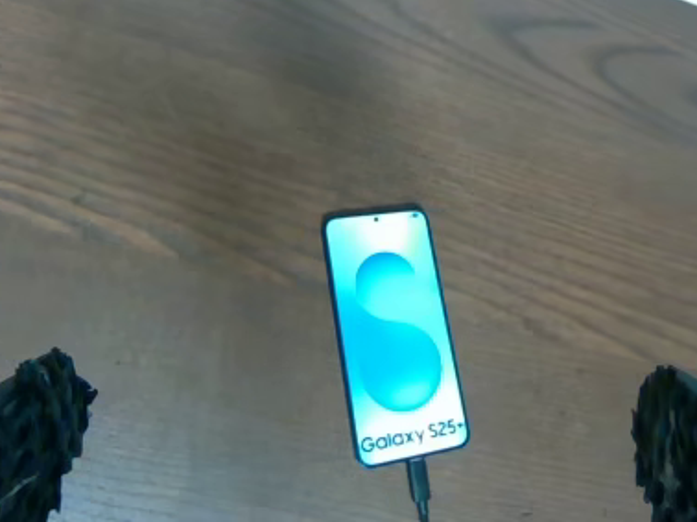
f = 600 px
Input: Judging by the image, how wide do you think the phone @ x=402, y=386 is? Answer in metres.
Output: 0.075
Input: Need to know how long the phone @ x=402, y=386 is before moving on. Answer in metres.
Output: 0.159
